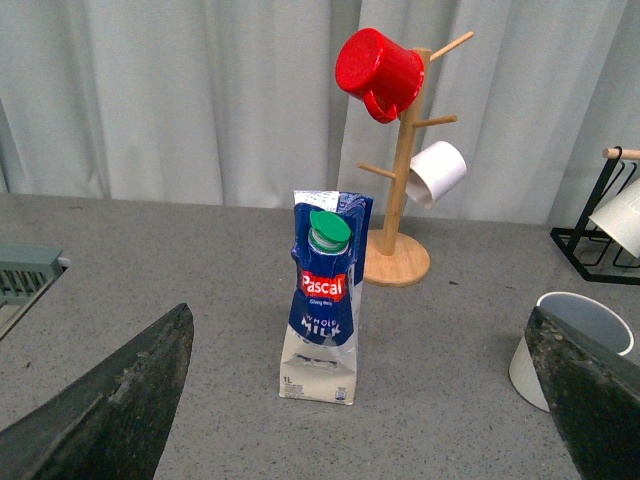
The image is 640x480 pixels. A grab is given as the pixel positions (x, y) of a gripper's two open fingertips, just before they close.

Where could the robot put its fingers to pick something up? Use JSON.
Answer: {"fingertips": [[279, 245], [373, 252]]}

